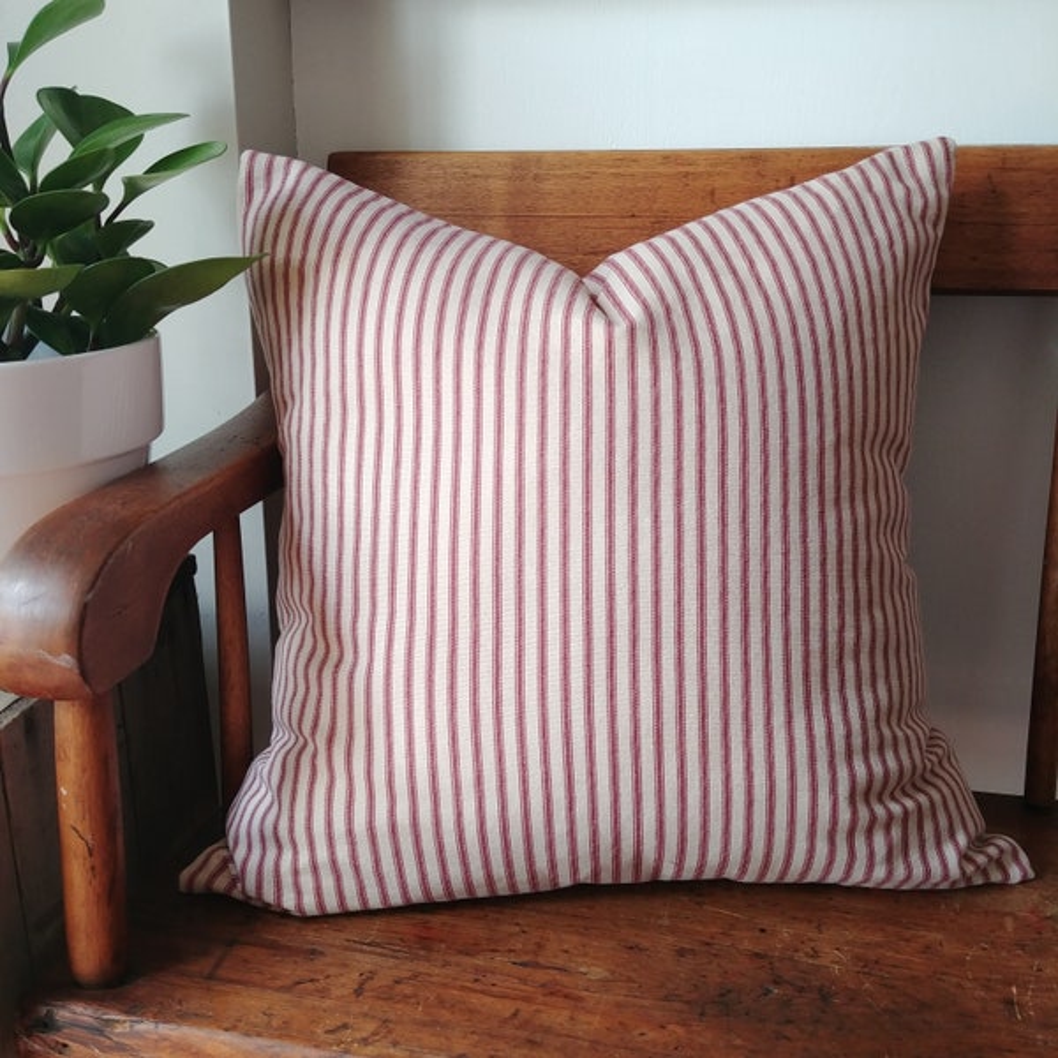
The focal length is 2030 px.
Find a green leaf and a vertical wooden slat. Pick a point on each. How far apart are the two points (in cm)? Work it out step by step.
Green leaf: pixel (166, 297), depth ≈ 115.2 cm
Vertical wooden slat: pixel (231, 660), depth ≈ 126.3 cm
Gap across the image ≈ 21.4 cm
Depth gap = 126.3 − 115.2 = 11.1 cm
Total distance = √(gap across the image² + depth gap²) = √(21.4² + 11.1²) = 24.1 cm
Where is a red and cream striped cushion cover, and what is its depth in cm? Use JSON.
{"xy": [600, 556], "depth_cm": 111.2}
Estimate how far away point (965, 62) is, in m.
1.307
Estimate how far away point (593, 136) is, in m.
1.376
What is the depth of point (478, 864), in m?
1.139
